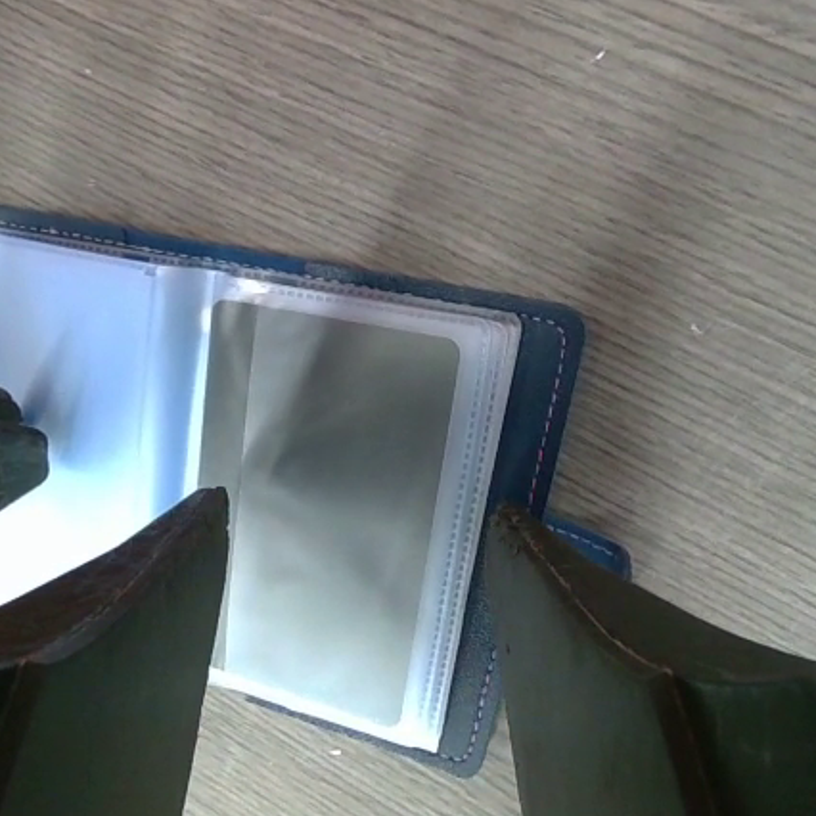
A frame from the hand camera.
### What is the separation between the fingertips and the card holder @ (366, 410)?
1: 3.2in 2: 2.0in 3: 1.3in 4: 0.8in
4

